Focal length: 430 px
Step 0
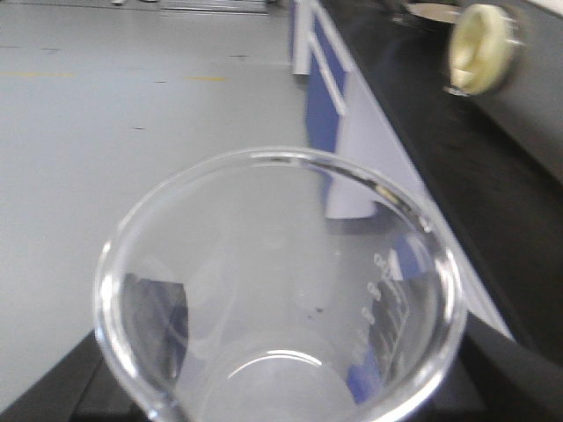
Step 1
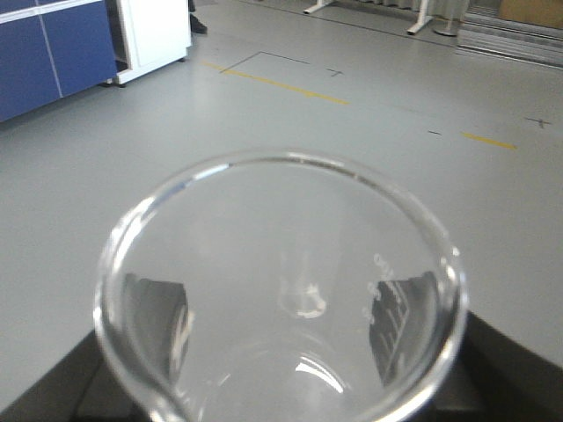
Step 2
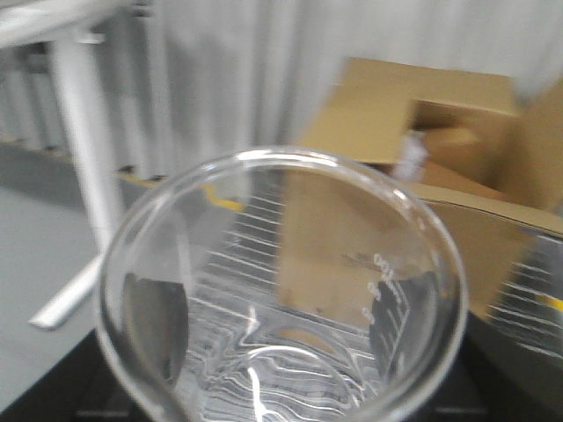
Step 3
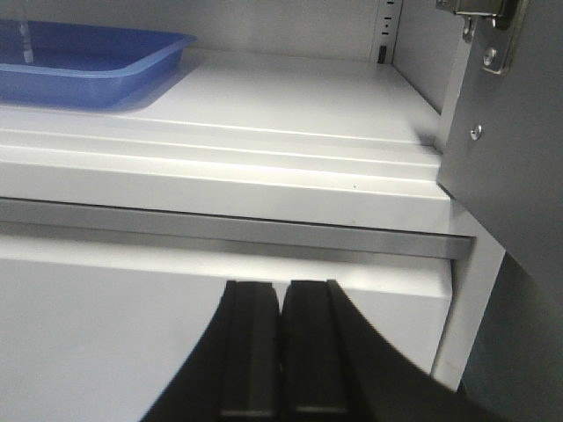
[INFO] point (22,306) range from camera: 28 cm
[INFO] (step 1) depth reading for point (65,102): 249 cm
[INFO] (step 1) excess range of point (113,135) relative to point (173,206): 201 cm
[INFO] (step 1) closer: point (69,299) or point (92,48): point (69,299)
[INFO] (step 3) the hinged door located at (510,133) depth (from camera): 20 cm
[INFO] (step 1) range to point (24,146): 209 cm
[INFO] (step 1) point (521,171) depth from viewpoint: 217 cm
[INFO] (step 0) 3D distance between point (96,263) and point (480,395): 161 cm
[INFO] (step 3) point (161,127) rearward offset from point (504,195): 12 cm
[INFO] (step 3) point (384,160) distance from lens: 29 cm
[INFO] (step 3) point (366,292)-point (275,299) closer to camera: point (275,299)
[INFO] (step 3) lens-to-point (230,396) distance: 7 cm
